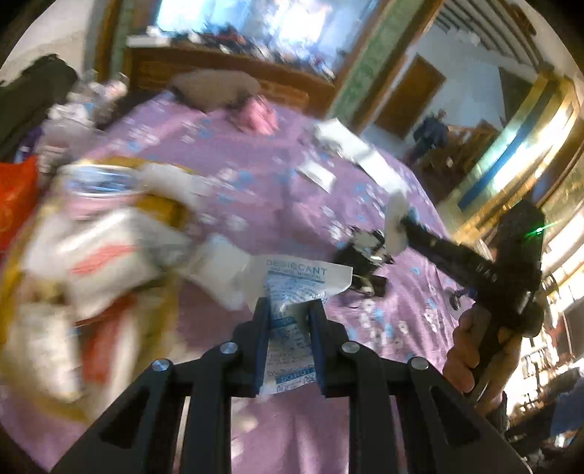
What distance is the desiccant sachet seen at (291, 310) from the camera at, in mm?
roughly 112 mm
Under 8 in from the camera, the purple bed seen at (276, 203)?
nope
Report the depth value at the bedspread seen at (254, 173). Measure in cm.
roughly 37 cm
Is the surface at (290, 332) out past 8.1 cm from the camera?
yep
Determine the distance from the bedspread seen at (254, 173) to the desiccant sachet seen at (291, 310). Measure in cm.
roughly 30 cm
